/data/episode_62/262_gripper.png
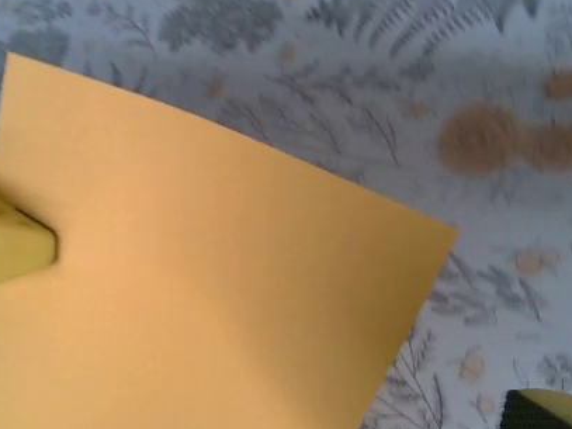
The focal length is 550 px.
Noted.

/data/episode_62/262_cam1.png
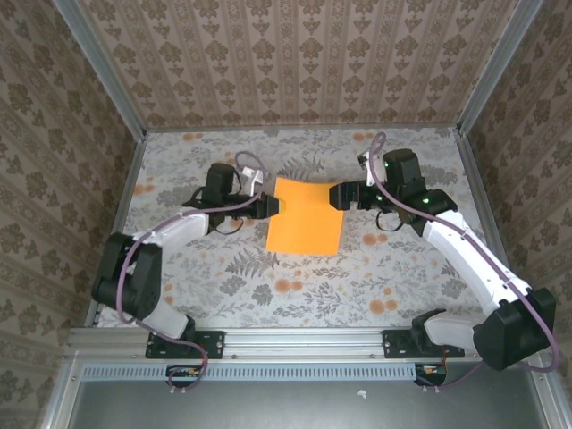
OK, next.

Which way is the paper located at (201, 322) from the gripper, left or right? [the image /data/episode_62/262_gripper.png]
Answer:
I'd say left.
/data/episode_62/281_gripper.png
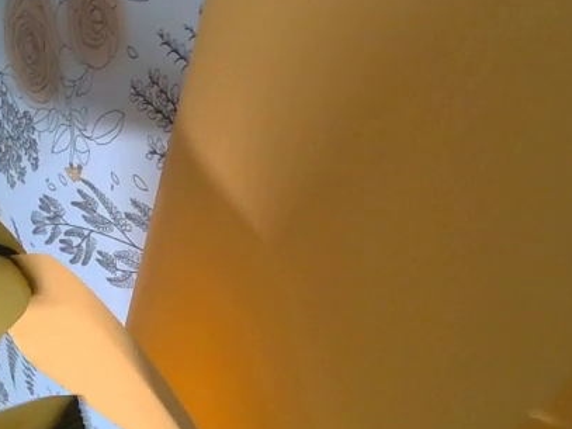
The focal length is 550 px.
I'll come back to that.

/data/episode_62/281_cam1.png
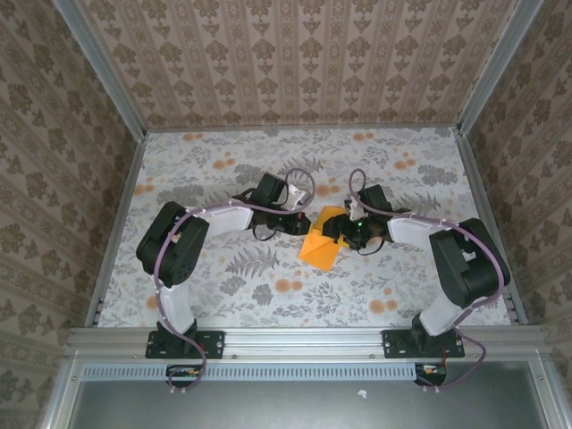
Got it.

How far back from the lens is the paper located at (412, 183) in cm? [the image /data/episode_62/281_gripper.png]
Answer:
That's 9.8 cm.
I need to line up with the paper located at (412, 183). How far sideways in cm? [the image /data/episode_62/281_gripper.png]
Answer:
Around 3.1 cm right.
